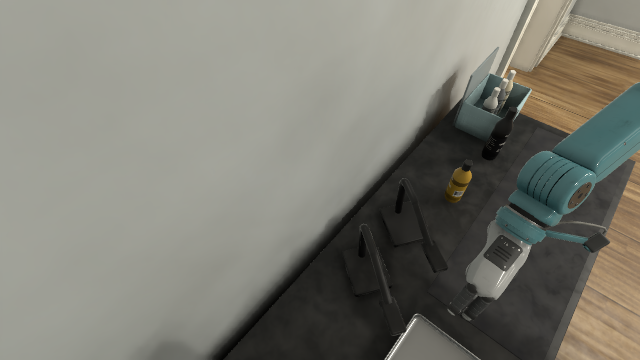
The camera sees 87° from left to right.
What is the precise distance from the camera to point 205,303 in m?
0.528

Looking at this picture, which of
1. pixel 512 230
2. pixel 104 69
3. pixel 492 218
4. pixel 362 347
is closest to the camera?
pixel 104 69

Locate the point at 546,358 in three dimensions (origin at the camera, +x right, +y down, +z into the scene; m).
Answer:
(0.403, 0.318, 0.602)

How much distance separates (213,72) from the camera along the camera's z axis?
0.317 meters

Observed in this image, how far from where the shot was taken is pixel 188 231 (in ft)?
1.335

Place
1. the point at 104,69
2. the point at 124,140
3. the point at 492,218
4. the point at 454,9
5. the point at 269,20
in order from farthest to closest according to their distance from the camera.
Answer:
the point at 492,218, the point at 454,9, the point at 269,20, the point at 124,140, the point at 104,69

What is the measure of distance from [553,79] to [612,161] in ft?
7.320

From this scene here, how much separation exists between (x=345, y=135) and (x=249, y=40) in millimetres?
304

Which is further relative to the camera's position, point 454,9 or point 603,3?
point 603,3

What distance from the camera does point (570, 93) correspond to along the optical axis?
84.35 inches

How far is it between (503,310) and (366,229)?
0.313 m

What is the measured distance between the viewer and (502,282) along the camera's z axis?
1.492 ft

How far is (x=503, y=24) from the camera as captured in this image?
1.089m

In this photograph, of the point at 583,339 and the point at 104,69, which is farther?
the point at 583,339

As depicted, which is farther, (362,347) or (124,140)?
(362,347)

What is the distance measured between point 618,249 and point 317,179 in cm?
164.0

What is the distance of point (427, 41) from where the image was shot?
0.676m

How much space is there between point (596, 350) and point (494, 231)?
4.119 feet

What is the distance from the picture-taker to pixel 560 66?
231.2 centimetres

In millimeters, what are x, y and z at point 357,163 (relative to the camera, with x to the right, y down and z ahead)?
(80, -35, 723)

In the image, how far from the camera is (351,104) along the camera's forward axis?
0.563 m

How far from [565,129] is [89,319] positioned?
92.59 inches

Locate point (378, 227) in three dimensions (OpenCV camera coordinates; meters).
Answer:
(0.134, 0.109, 0.773)
